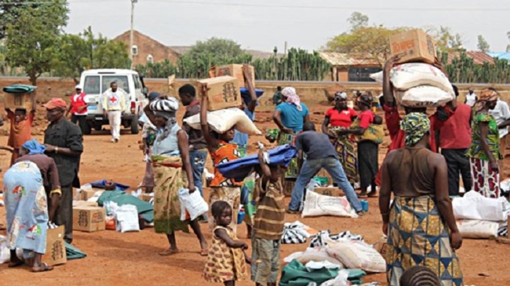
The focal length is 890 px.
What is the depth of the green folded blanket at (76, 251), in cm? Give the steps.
Edge pixels: (66, 254), (86, 254)
Physical size ≈ 22.5 cm
Size in the image = 86 − 66 = 20 px
Depth = focal length × physical size ÷ size in the image = 890 × 22.5 ÷ 20 = 1001.2 cm
